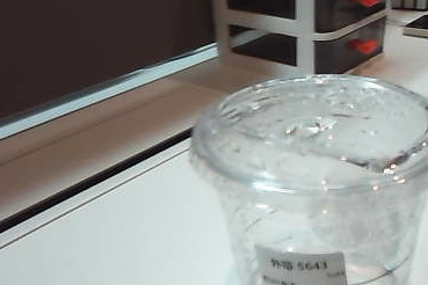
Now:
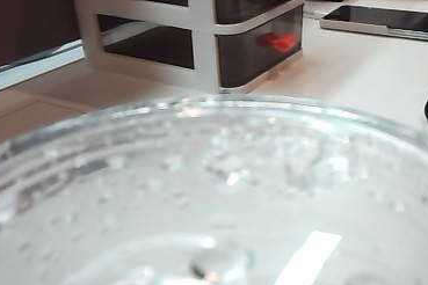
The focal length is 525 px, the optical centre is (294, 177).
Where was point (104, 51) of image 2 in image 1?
[232, 52]
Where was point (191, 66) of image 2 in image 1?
[294, 64]
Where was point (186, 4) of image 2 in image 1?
[293, 17]
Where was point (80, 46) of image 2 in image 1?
[215, 48]
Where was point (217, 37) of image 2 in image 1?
[315, 42]
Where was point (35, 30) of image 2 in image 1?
[185, 35]
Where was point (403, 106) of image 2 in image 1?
out of view
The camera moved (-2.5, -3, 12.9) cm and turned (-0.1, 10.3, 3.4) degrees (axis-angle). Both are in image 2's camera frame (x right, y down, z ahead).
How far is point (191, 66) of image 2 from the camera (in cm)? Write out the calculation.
Match in image 1: (294, 64)
Lens distortion: small
Without the rotation = (294, 64) rotated by (0.1, -10.3, -3.4) degrees = (192, 64)
Disparity in y = 64 − 66 = -2 px, too small to triangulate
Depth ≈ 42.8 cm
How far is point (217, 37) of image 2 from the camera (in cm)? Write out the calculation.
Match in image 1: (315, 42)
Lens distortion: small
Without the rotation = (315, 42) rotated by (0.1, -10.3, -3.4) degrees = (212, 41)
Disparity in x = 212 − 217 = -5 px, too small to triangulate
Depth ≈ 40.1 cm
